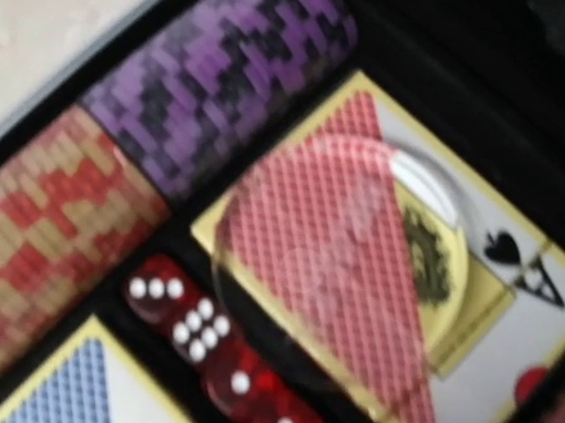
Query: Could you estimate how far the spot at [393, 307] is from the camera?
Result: 15.8 cm
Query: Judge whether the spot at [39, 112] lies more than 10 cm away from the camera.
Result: yes
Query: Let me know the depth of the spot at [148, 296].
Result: 16.7 cm
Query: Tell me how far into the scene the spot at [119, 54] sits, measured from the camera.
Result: 17.9 cm
